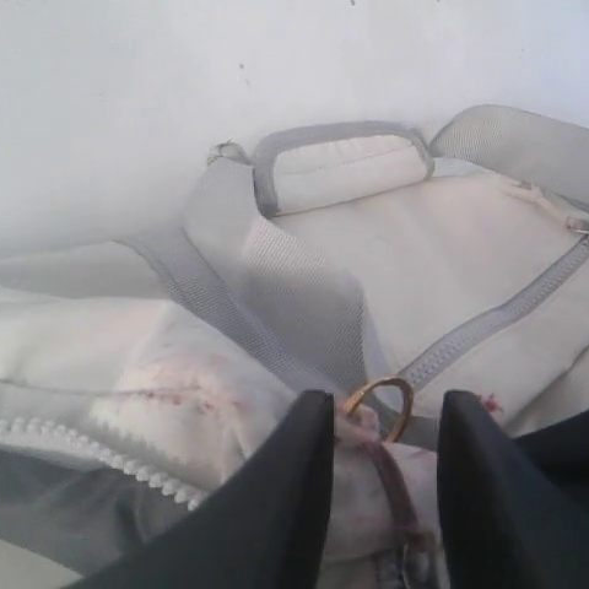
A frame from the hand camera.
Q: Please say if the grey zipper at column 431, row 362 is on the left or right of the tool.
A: Relative to the gripper, the grey zipper at column 431, row 362 is on the right.
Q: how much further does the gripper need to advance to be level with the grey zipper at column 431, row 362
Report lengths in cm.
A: To be level with the grey zipper at column 431, row 362, the gripper must still advance 11.1 cm.
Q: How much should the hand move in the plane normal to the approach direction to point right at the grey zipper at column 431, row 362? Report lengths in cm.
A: Aligning the claw with the grey zipper at column 431, row 362 in the tool frame takes 1.8 cm to the right and 4.8 cm down.
